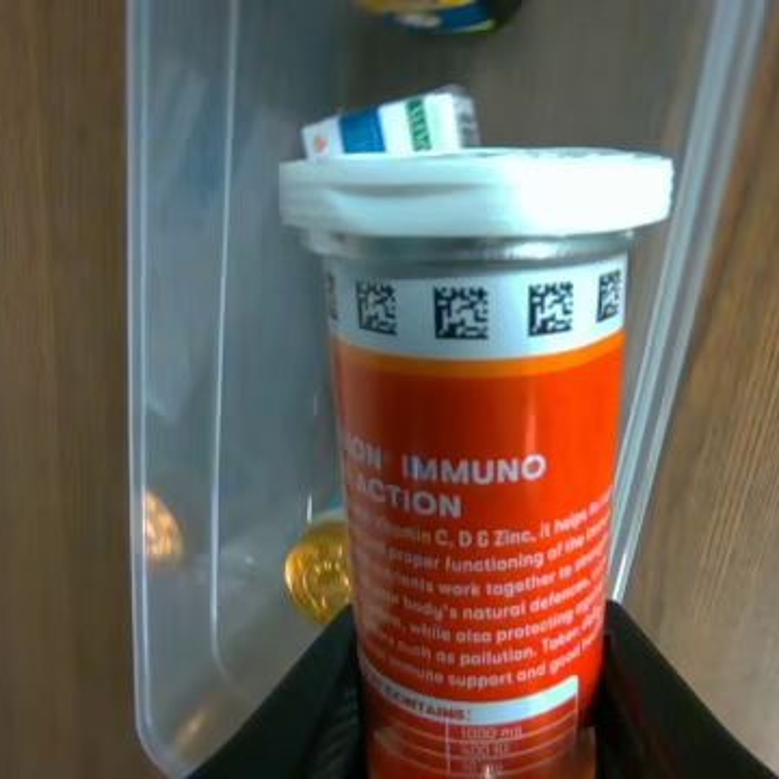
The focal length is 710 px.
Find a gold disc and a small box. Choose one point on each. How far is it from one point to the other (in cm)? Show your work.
Gold disc: at (321, 574), depth: about 24.9 cm
Small box: at (390, 126), depth: about 21.9 cm
Difference in the image plane: about 15.0 cm
Depth difference = 24.9 - 21.9 = 3.0 cm
Straight-line distance = sqrt(difference in the image plane^2 + depth difference^2) = sqrt(15.0^2 + 3.0^2) = 15.3 cm
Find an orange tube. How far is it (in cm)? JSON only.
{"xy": [477, 433], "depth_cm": 6.1}
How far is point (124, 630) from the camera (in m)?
0.352
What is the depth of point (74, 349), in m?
0.311
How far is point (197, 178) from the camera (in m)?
0.187
